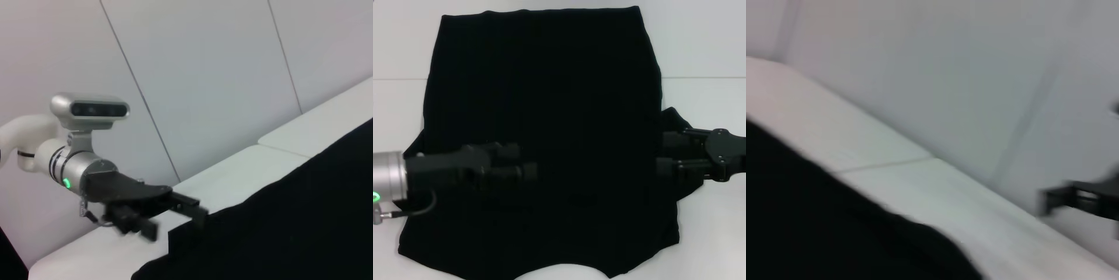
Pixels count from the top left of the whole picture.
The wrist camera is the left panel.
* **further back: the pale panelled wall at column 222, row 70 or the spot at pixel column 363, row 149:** pale panelled wall at column 222, row 70
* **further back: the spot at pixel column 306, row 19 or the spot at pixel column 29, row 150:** spot at pixel column 306, row 19
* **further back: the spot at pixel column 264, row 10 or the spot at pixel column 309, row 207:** spot at pixel column 264, row 10
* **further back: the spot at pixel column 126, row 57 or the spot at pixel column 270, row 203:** spot at pixel column 126, row 57
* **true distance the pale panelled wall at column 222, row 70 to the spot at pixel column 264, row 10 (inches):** 7
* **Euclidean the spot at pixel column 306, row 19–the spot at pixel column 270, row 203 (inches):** 22
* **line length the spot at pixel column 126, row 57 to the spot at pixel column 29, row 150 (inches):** 14
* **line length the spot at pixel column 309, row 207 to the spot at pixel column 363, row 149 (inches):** 7
